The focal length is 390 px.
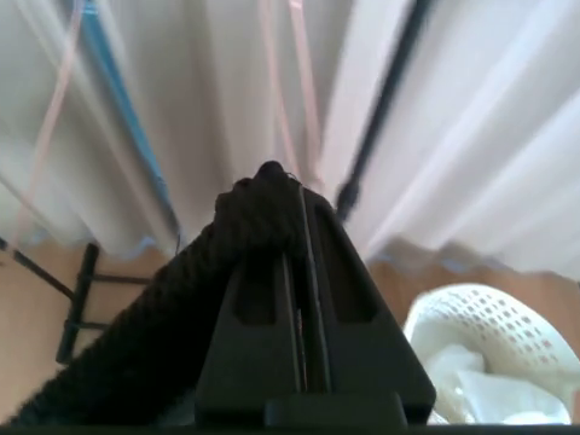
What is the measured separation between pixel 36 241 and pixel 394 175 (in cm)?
127.9

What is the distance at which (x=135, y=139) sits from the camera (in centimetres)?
82.6

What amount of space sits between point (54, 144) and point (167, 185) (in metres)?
0.262

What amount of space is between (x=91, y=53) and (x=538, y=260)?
142.3cm

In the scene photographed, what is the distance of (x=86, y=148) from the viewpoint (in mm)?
901

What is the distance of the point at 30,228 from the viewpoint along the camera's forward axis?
51.95 inches

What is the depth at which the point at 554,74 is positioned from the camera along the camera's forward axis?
64.5 centimetres

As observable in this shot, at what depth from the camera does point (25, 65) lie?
671 millimetres

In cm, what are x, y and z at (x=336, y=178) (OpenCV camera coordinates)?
(10.8, -9.2, 93.5)

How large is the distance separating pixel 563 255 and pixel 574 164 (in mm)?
575

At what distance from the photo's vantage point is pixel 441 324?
129.2cm

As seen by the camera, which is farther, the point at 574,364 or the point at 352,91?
the point at 574,364

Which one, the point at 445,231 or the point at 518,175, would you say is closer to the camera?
the point at 518,175

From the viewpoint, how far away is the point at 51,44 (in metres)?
0.604

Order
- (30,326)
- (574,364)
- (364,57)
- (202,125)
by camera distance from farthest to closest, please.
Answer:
(30,326)
(574,364)
(202,125)
(364,57)

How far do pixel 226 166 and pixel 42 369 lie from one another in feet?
3.057

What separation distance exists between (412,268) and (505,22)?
976 millimetres

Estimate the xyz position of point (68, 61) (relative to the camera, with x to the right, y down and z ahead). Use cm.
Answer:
(-35.2, -24.9, 59.8)

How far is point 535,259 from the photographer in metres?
1.348

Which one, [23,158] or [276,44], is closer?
[276,44]

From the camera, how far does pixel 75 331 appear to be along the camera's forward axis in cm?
123.9

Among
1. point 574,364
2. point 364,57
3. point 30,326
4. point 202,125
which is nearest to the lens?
point 364,57

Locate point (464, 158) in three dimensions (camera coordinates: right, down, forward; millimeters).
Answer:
(380, -128, 887)
